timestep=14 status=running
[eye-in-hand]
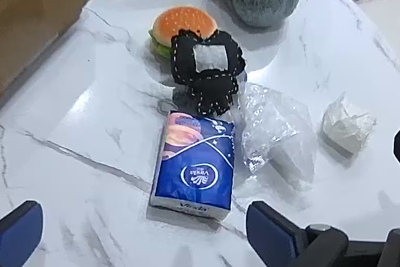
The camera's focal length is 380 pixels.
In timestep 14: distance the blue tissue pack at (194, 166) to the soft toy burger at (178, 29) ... 12.5 centimetres
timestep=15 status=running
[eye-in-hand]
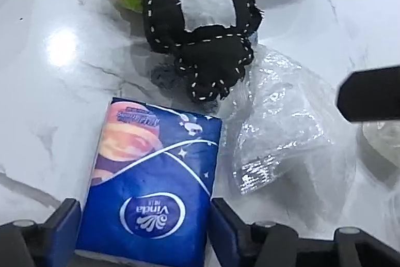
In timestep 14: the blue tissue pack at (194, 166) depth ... 25.5 centimetres
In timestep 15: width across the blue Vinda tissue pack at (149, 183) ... 4.7 centimetres
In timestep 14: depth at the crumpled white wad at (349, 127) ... 28.5 centimetres
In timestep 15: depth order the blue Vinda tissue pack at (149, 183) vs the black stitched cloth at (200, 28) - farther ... The black stitched cloth
